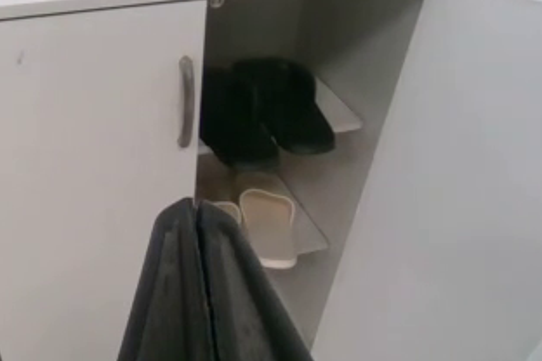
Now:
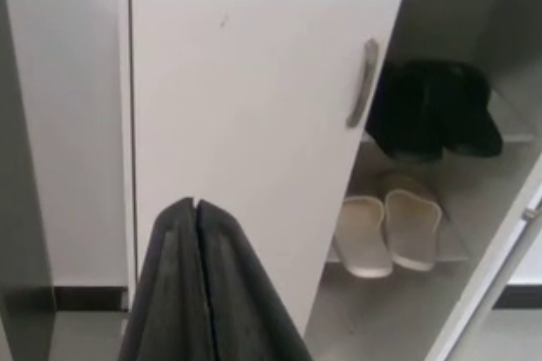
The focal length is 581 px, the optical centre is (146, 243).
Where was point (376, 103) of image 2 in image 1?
[204, 113]
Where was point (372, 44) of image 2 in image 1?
[186, 60]
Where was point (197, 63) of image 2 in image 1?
[0, 106]
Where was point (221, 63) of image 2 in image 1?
[28, 102]
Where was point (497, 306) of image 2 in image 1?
hidden
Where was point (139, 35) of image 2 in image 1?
out of view
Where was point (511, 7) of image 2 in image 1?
out of view
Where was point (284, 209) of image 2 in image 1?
[134, 239]
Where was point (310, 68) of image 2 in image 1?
[126, 94]
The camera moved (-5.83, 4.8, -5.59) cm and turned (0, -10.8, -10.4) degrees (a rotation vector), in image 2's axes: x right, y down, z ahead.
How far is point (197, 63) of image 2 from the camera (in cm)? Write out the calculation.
In image 1: (0, 106)
Lens distortion: small
With the camera's turn undone = (0, 106) rotated by (0, 10.8, 10.4) degrees = (138, 96)
Disparity in x = 138 - 197 = -59 px
Pixels from centre = 138 - 146 = -8 px
Depth = (focal length * move right - pixels from centre * move ahead) / disparity = (581 * (-5.83) - (-8) * (-5.59)) / (-59) = (-3387.23 - 44.72) / (-59) = -3431.95 / (-59) = 58.2 cm
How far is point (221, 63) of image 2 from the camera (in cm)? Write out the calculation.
In image 1: (28, 102)
Lens distortion: small
With the camera's turn undone = (28, 102) rotated by (0, 10.8, 10.4) degrees = (165, 95)
Disparity in x = 165 - 221 = -56 px
Pixels from centre = 165 - 146 = 19 px
Depth = (focal length * move right - pixels from centre * move ahead) / disparity = (581 * (-5.83) - 19 * (-5.59)) / (-56) = (-3387.23 - (-106.21)) / (-56) = -3281.02 / (-56) = 58.6 cm
